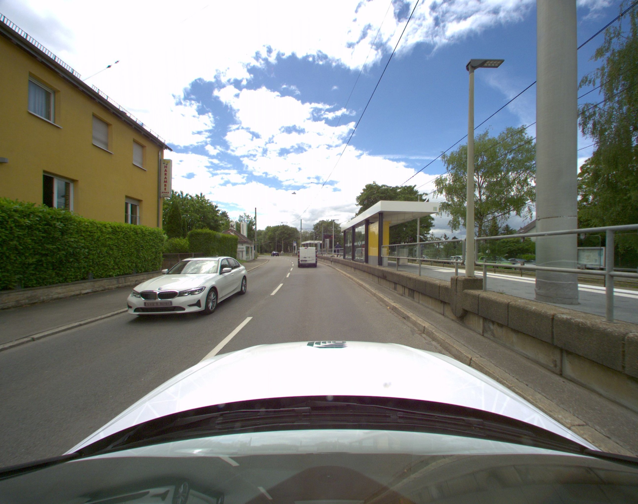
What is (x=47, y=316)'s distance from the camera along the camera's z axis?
5603 mm

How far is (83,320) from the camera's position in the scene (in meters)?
5.45

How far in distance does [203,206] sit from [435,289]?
2309 cm

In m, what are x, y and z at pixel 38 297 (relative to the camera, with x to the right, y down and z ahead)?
(-7.79, 1.28, 6.52)

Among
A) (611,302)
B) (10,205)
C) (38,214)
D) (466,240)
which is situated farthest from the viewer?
(38,214)

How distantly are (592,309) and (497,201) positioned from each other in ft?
79.5

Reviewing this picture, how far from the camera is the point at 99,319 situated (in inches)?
224

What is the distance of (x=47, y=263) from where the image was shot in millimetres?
6740

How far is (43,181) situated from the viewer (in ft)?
29.4

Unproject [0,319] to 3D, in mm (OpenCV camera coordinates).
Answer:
(-6994, 1466, 5162)

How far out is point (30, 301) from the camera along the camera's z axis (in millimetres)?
6361

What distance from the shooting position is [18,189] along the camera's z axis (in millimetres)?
8182

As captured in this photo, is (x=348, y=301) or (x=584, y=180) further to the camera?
(x=584, y=180)

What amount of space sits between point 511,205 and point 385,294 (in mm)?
22252

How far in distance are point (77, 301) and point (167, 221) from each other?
13468 mm

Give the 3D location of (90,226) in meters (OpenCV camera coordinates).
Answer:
(-7.80, -0.79, 7.98)

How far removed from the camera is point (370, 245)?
479 inches

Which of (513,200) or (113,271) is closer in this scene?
(113,271)

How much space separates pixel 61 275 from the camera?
722cm

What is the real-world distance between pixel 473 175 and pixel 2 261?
10.7 meters

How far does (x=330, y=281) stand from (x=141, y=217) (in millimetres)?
11862

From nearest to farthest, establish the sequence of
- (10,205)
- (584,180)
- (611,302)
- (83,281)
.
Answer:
(611,302)
(10,205)
(83,281)
(584,180)

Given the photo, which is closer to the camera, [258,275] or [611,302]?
[611,302]
